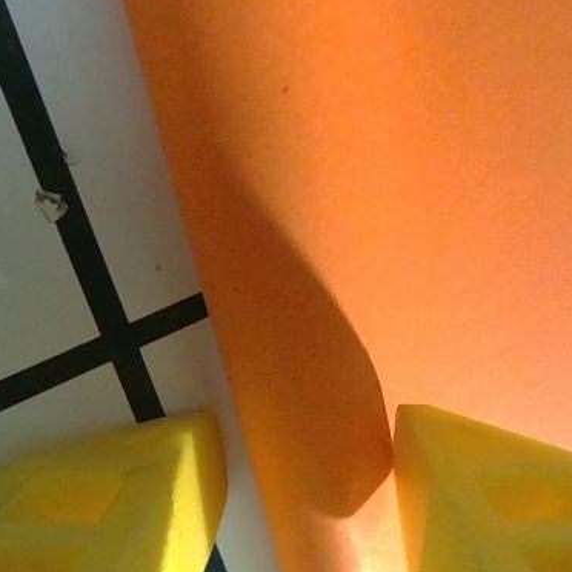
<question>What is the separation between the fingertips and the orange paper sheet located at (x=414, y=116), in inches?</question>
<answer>2.0</answer>
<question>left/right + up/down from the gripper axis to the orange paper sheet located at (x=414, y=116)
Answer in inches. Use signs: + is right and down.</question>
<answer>(0.7, -1.7)</answer>
